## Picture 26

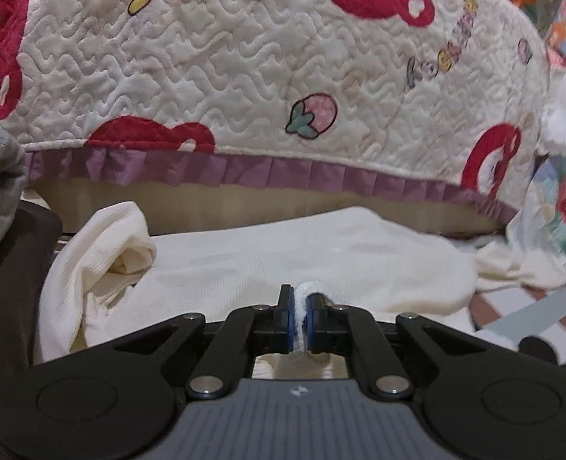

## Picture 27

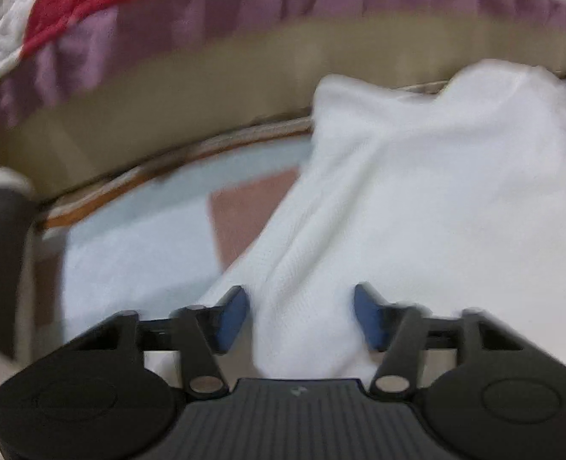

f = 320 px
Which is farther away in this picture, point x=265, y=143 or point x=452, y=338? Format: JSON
{"answer": "point x=265, y=143"}
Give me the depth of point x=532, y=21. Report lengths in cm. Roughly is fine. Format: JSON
{"answer_cm": 22}
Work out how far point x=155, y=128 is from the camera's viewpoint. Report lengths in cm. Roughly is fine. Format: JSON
{"answer_cm": 26}
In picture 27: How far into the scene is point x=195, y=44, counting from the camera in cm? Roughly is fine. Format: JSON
{"answer_cm": 20}
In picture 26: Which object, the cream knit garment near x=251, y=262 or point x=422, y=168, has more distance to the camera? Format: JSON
{"answer": "point x=422, y=168"}
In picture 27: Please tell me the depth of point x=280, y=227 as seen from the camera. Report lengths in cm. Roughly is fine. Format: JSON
{"answer_cm": 19}
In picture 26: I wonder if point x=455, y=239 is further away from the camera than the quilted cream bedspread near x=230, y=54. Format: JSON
{"answer": true}
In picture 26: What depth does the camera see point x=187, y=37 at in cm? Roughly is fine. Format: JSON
{"answer_cm": 33}
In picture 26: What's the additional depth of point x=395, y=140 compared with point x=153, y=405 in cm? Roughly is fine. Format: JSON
{"answer_cm": 43}
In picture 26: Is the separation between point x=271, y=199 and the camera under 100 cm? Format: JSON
{"answer": true}
